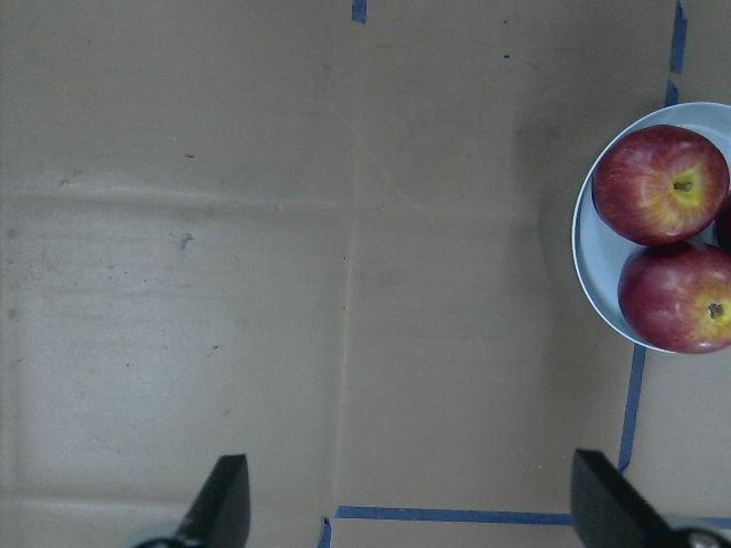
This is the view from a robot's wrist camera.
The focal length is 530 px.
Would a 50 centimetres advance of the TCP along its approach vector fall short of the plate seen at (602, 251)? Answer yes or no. No
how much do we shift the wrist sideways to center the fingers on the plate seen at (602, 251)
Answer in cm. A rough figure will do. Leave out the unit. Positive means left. -16
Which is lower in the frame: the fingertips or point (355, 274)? The fingertips
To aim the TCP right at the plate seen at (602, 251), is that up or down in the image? up
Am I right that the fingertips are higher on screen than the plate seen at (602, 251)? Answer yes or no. No
